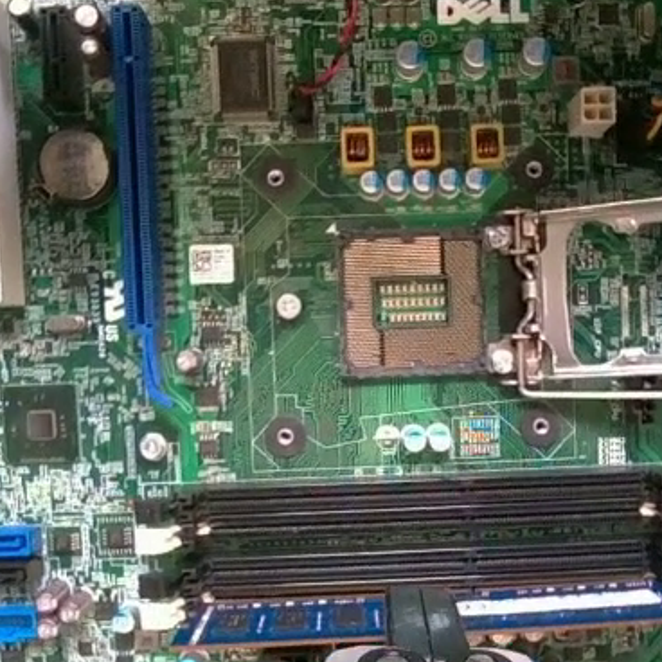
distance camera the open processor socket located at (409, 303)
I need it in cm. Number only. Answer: 20.7
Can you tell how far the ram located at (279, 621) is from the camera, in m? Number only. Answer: 0.191
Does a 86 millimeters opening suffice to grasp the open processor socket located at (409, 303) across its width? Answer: Yes
